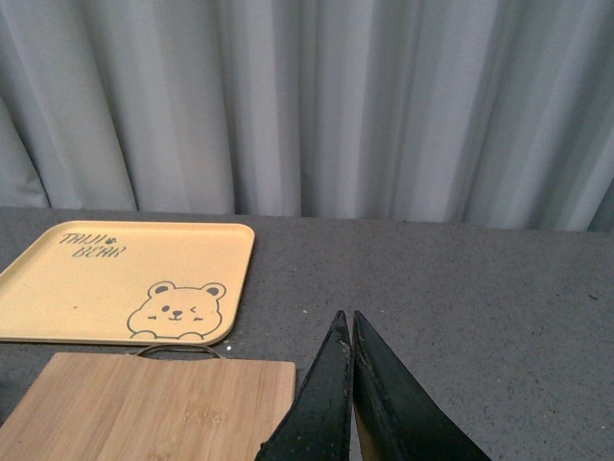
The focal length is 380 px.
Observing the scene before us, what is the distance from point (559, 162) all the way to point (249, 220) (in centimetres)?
49.6

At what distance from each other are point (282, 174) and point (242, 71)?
6.22 inches

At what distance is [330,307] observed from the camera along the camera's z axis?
452mm

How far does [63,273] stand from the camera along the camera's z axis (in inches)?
19.79

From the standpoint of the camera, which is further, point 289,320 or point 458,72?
point 458,72

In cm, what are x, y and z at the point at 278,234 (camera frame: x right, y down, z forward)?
(-4.4, 0.0, 58.8)

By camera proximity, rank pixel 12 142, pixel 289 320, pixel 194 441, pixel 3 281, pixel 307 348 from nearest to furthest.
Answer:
1. pixel 194 441
2. pixel 307 348
3. pixel 289 320
4. pixel 3 281
5. pixel 12 142

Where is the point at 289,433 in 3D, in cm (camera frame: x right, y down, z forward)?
(-0.3, 3.2, 6.1)

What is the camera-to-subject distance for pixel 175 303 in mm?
454

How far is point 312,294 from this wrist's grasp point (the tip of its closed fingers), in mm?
375

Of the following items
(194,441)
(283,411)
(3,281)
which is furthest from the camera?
(3,281)

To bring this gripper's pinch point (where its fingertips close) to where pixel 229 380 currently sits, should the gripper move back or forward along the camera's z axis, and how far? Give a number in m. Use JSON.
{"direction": "forward", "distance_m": 0.250}

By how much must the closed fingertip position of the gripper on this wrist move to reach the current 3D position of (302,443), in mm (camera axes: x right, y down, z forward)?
(-9, 10, -41)

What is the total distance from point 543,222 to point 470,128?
9.29 inches

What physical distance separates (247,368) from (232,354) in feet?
0.128

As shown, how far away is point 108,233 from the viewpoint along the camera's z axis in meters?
0.582

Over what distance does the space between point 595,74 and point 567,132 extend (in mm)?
79

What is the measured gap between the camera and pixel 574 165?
0.587 m

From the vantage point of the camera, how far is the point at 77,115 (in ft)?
1.726

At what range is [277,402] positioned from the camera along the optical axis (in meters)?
0.329

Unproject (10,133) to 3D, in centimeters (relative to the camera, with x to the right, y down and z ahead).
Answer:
(-44.8, -15.4, 57.0)

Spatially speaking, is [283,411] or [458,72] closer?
[283,411]

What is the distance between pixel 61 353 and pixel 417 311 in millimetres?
381

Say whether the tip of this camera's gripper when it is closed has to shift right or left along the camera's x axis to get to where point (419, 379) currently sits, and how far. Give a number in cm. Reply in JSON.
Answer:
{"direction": "right", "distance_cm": 10.1}

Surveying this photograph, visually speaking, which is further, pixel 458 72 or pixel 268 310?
pixel 458 72

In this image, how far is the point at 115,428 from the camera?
313 mm

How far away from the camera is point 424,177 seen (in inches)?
23.73
